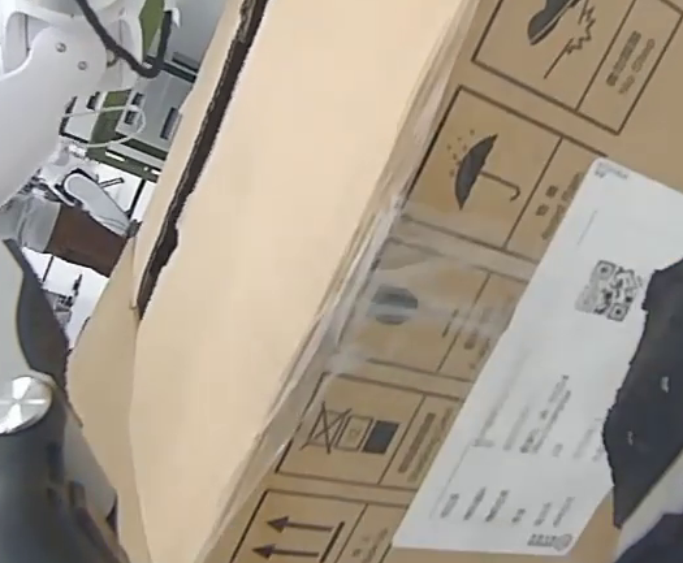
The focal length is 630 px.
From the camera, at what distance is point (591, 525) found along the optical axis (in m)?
0.193

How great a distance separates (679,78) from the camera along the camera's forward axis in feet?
0.446

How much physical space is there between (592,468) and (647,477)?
11.0 cm

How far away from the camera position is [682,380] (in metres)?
0.083

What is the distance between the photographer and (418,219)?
0.433ft

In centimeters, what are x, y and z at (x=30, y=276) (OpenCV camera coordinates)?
(-5.5, -0.1, 10.9)

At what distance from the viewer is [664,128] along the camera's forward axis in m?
0.140

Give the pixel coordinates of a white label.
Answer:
(545,385)

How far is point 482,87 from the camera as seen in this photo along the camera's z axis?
0.123 meters

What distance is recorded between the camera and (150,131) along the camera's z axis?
6.959 feet

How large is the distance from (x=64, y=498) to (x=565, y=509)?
0.153 metres

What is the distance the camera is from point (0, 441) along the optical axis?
0.080 metres

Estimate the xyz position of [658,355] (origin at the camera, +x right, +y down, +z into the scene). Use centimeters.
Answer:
(4.7, 1.1, 9.1)
